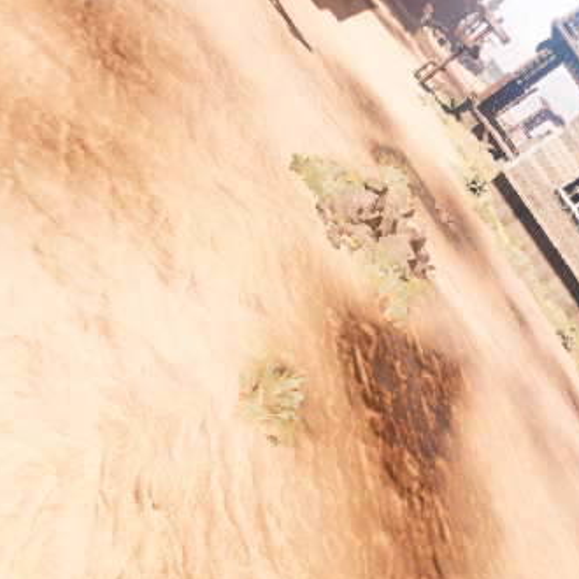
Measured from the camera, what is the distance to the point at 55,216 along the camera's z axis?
11.3ft

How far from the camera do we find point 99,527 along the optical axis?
2767 mm

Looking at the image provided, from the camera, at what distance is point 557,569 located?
5923 mm

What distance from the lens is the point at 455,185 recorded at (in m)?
13.1

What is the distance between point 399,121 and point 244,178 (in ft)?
25.9

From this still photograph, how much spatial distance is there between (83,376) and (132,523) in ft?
2.39

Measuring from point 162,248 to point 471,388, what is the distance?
4377 mm

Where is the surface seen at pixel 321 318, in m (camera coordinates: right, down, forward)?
(0.32, 0.23, 5.06)

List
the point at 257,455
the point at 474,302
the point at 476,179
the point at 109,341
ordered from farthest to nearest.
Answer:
1. the point at 476,179
2. the point at 474,302
3. the point at 257,455
4. the point at 109,341

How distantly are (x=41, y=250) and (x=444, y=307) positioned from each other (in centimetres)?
558

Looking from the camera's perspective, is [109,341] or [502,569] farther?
[502,569]

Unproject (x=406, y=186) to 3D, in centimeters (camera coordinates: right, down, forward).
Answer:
(210, -185, 964)

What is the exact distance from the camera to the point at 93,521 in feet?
9.01

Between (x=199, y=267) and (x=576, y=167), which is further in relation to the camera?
(x=576, y=167)

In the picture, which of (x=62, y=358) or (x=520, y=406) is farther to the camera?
(x=520, y=406)

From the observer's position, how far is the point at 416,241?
22.7 ft

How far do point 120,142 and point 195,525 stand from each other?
263cm

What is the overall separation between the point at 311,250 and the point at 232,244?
1187 millimetres

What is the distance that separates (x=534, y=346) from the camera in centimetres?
1059

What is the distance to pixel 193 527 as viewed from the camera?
309cm

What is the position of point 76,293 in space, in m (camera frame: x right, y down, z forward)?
(-1.11, -0.01, 3.27)

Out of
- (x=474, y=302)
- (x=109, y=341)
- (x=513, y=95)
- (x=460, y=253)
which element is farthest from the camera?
(x=513, y=95)

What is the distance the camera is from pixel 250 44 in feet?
24.5
